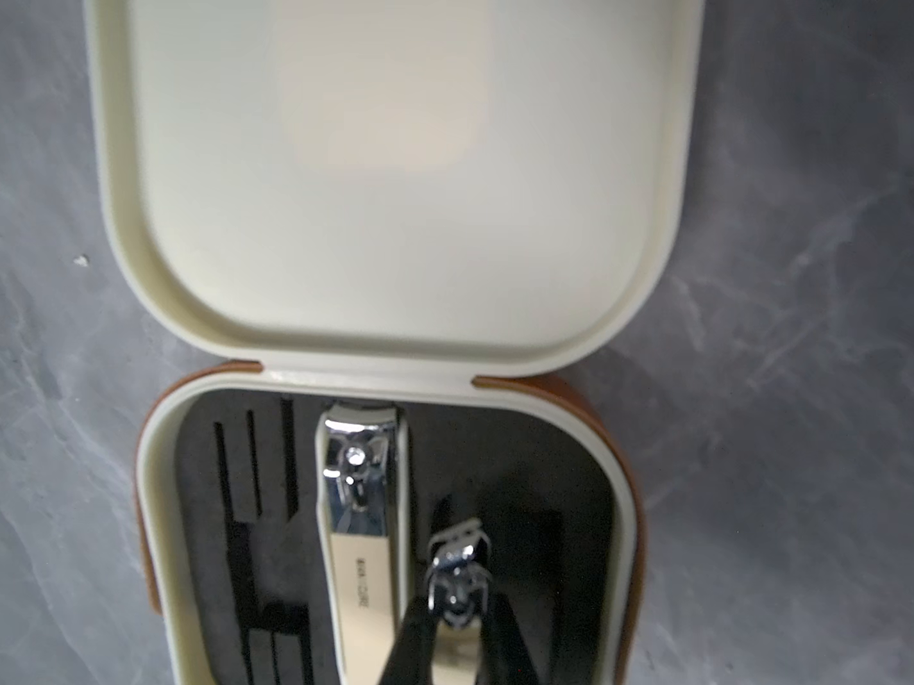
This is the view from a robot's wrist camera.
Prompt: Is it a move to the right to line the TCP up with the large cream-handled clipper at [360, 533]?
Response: nope

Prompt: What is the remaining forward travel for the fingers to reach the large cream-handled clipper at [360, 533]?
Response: approx. 0.7 cm

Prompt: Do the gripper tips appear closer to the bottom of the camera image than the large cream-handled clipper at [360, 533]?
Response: yep

